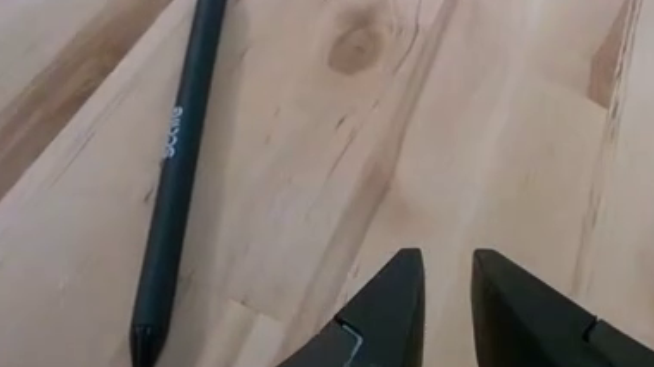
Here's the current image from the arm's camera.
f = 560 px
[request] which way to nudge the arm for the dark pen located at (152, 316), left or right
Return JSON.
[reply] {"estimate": "left"}
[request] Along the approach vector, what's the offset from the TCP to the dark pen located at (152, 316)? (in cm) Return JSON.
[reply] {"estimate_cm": 3.3}
